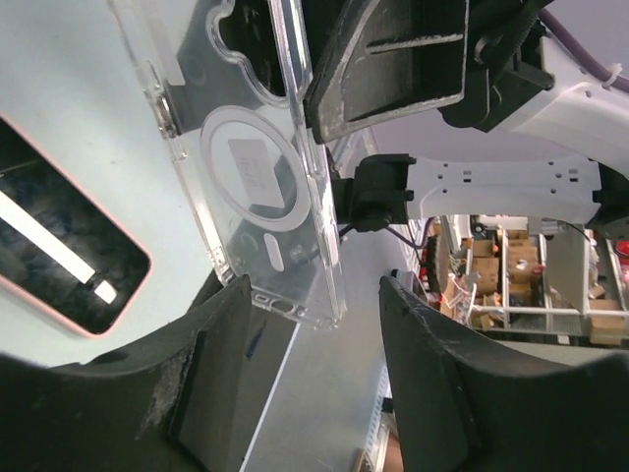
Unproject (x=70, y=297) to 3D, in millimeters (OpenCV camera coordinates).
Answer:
(-162, 38, 248)

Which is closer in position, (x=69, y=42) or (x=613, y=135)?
(x=69, y=42)

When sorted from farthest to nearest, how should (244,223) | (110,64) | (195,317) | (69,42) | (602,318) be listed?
(602,318) → (110,64) → (69,42) → (244,223) → (195,317)

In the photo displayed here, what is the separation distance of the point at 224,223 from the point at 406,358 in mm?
112

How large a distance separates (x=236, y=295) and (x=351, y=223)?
15.05 inches

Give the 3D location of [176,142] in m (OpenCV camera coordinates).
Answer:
(-0.061, -0.042, 0.165)

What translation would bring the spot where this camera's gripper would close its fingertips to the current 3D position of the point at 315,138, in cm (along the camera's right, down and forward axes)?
(0.1, -4.9, -2.9)

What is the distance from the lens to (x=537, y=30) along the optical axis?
10.72 inches

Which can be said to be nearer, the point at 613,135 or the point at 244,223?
the point at 244,223

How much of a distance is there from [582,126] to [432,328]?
0.289 m

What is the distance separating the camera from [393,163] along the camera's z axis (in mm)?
465

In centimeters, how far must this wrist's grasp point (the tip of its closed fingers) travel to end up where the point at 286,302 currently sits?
4.3

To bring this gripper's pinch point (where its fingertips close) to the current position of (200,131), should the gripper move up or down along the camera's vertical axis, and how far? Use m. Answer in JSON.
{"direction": "up", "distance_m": 0.062}

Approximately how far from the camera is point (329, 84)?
0.116m

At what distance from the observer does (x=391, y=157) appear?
0.469 m

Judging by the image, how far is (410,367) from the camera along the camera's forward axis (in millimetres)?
98

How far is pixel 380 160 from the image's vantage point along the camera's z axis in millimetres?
473

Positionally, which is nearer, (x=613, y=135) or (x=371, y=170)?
(x=613, y=135)

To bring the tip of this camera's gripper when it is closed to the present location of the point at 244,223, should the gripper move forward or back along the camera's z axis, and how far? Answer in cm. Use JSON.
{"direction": "forward", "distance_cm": 2.8}

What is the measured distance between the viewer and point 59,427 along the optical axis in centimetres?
4.5

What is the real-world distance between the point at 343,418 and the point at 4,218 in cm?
54.9

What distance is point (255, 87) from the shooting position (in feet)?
0.435

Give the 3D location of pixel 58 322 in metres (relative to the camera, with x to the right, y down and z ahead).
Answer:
(-0.169, 0.054, 0.248)

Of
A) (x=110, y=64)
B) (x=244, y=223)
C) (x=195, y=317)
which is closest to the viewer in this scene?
(x=195, y=317)

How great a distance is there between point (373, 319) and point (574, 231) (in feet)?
1.834

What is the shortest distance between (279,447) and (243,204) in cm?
39.4

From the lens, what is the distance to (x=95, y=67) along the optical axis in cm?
28.0
